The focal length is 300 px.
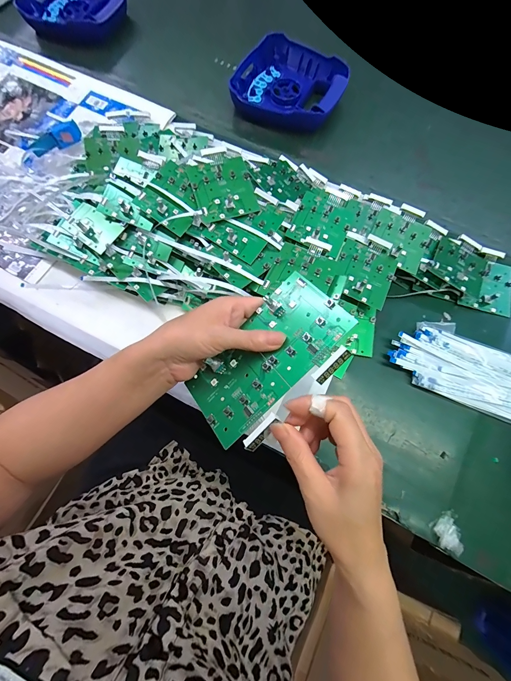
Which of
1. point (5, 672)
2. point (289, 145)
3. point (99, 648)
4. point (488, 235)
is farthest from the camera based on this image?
point (289, 145)

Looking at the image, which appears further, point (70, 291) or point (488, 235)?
point (488, 235)

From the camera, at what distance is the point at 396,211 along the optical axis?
17.48 inches

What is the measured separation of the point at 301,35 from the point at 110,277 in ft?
3.668

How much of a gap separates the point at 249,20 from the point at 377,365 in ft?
3.528

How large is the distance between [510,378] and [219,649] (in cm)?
44.6

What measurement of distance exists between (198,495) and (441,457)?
305 millimetres

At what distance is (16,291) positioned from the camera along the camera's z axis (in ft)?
1.401

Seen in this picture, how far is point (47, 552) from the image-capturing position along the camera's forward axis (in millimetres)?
222

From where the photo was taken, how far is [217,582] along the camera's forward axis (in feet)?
1.026

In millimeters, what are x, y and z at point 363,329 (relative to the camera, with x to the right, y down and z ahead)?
(146, -15, 408)

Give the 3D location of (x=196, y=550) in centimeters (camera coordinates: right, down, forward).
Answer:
(-6.3, 22.2, 31.8)

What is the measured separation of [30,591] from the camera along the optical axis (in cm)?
20.2

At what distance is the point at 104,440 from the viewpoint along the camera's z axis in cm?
30.1

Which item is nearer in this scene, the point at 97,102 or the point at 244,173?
the point at 244,173

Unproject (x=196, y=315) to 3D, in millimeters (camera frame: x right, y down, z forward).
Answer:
(-52, -22, 263)

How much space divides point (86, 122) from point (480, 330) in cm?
70.9

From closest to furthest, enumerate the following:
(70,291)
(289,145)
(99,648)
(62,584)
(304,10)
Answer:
(99,648), (62,584), (70,291), (289,145), (304,10)

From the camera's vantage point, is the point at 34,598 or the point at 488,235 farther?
the point at 488,235

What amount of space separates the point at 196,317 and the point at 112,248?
0.694ft

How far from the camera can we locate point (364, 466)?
20.0cm

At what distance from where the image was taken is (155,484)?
405 millimetres

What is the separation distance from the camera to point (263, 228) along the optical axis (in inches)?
15.22
